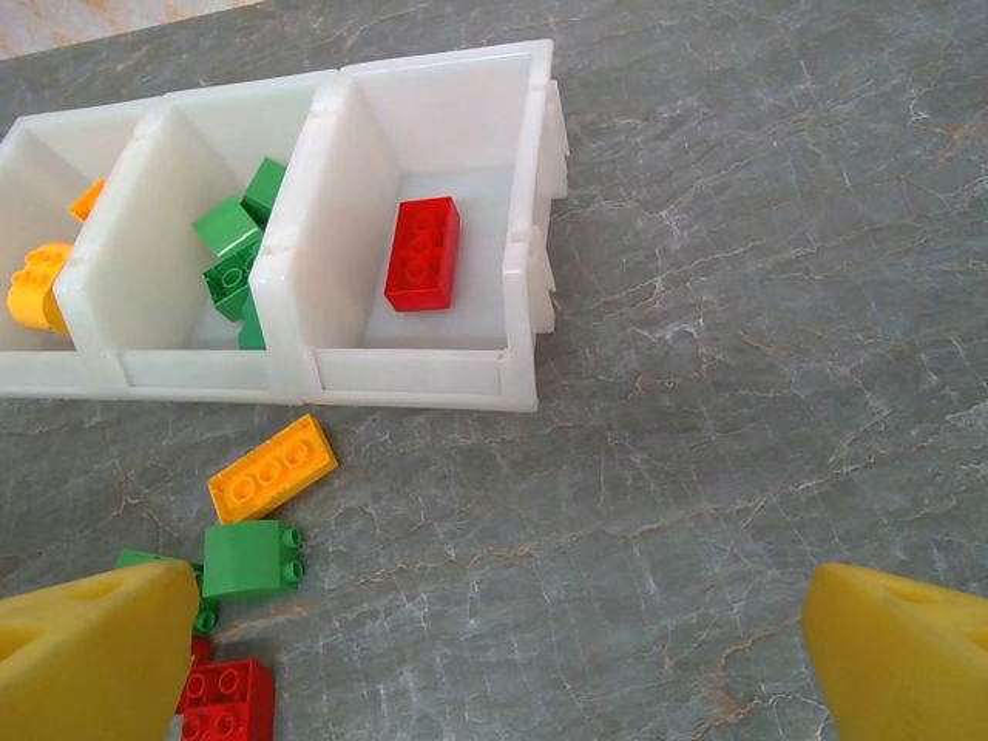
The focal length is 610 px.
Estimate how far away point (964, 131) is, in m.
0.311
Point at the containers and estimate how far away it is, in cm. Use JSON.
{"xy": [402, 375], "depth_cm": 28.1}
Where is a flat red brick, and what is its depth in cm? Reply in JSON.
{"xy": [229, 703], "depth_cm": 25.4}
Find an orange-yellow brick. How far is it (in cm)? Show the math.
Pixel: (274, 468)
Endpoints: (216, 511), (327, 436)
Size in pixels = sqrt((327 - 216)^2 + (511 - 436)^2) = 134 px
True size ≈ 6.7 cm
Depth = focal length * true size / size in pixels = 610 * 6.7 / 134 = 30.5 cm
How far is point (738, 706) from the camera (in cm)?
22.6
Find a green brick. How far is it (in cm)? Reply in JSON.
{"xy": [252, 559], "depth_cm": 27.6}
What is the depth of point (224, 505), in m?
0.306
